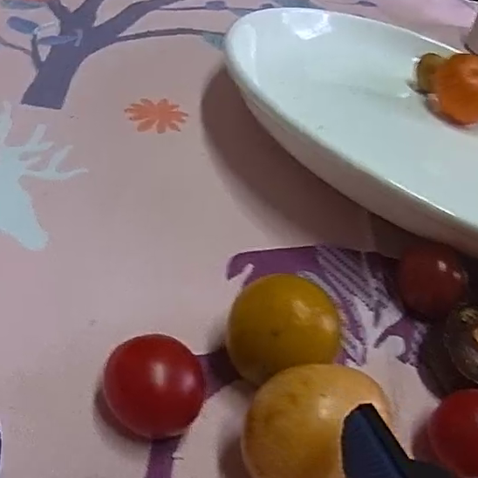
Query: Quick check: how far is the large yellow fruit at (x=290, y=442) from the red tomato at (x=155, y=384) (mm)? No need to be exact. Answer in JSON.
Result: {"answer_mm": 40}
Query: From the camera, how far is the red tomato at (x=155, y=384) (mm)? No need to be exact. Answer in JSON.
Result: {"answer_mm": 145}
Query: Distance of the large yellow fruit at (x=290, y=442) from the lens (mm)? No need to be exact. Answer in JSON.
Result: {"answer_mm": 130}
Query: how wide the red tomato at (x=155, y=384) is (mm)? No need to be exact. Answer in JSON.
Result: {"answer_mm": 28}
